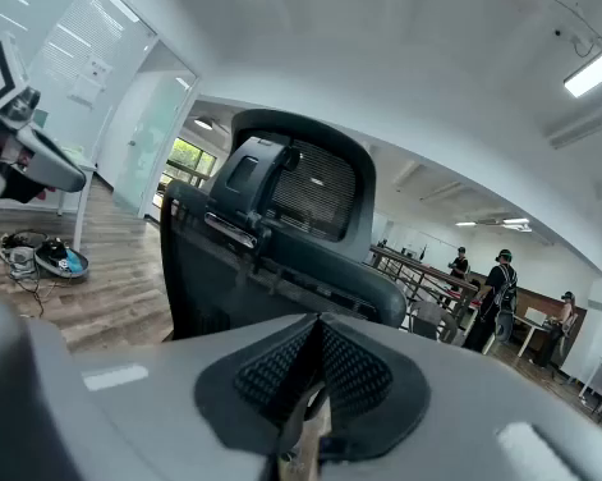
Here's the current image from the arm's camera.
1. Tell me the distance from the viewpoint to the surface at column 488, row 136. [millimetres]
Looks like 1507 millimetres.
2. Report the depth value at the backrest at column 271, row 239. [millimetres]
About 263 millimetres.
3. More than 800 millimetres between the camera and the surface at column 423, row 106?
yes
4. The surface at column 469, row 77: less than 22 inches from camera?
no
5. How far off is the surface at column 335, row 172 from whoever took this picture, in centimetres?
27.2 centimetres, roughly.
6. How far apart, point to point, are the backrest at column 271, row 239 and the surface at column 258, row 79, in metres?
Somewhere around 2.999 metres.
